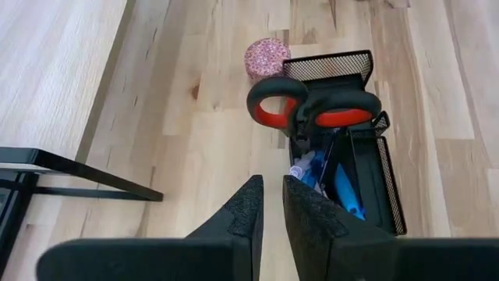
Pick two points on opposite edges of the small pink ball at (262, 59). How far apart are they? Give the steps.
Real span: about 6.2 cm
Endpoints: (245, 65), (289, 51)
Span in pixels = sqrt((289 - 245)^2 + (65 - 51)^2) = 46 px
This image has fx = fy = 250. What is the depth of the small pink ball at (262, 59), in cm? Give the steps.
Distance from the camera = focal length * real span / span in pixels = 250 * 6.2 / 46 = 33.7 cm
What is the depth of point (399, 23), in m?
0.364
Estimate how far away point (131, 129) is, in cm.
37.3
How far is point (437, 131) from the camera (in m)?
0.304
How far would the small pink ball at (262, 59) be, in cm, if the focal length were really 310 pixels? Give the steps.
Distance from the camera = focal length * real span / span in pixels = 310 * 6.2 / 46 = 41.8 cm
